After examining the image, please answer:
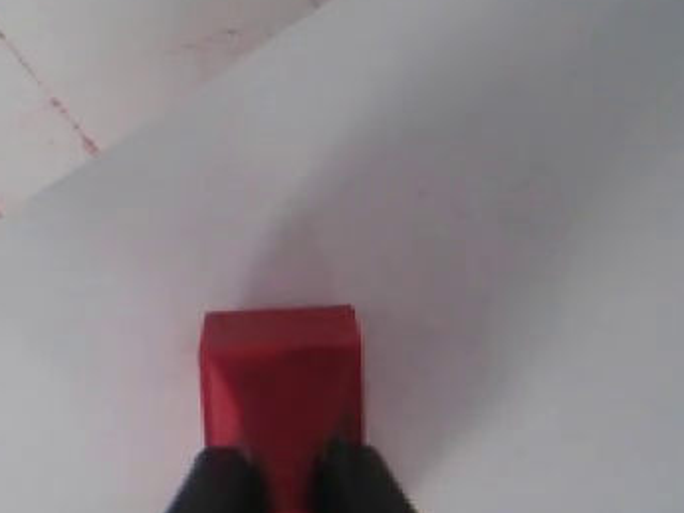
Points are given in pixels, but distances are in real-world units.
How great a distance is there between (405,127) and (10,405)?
0.296 feet

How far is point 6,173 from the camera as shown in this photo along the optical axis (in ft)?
0.567

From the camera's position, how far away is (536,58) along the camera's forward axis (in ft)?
0.562

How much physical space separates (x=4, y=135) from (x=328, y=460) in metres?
0.096

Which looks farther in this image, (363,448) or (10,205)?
(10,205)

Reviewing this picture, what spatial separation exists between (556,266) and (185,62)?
75 mm

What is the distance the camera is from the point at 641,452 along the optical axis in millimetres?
187

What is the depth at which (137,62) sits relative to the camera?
0.553 feet

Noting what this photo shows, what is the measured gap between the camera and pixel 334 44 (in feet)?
0.554

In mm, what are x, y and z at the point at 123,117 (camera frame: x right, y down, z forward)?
(-39, -25, 171)

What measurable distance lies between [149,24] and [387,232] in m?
0.055

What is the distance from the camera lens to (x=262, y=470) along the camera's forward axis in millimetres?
111

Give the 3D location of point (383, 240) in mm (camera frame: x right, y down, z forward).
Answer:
(7, -3, 176)

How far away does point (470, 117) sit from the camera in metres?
0.173

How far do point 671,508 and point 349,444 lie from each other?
9.8 cm

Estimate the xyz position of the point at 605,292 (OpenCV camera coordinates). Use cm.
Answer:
(4.7, 0.6, 18.1)

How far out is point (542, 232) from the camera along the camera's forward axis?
0.177 meters

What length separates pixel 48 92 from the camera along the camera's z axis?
17.0cm

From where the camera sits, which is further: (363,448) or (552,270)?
(552,270)

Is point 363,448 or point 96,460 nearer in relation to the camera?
point 363,448

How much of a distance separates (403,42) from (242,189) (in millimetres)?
38
